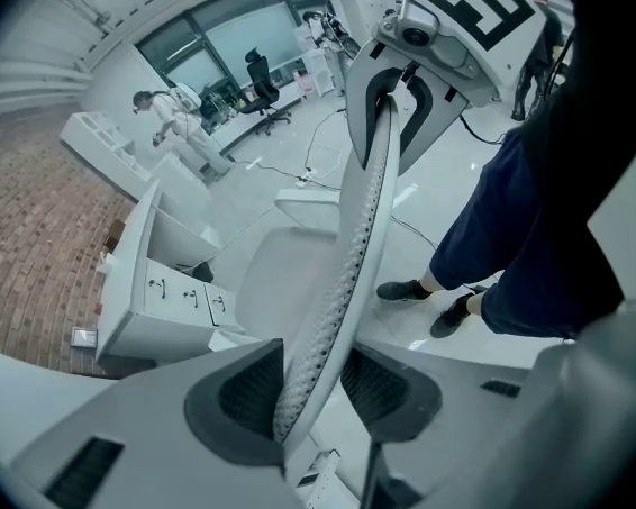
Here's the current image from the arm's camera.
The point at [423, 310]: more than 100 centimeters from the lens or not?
no
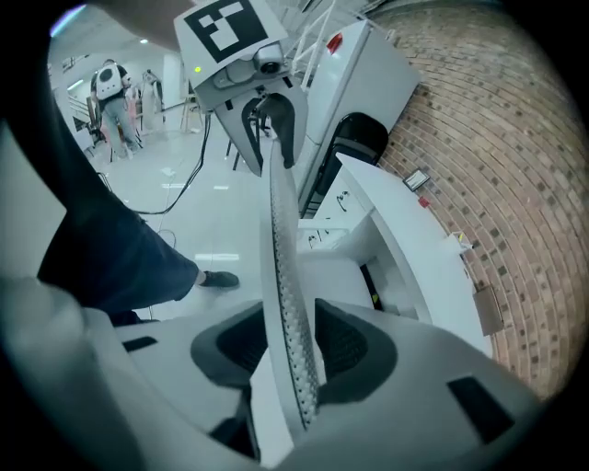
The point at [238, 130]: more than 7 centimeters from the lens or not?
yes
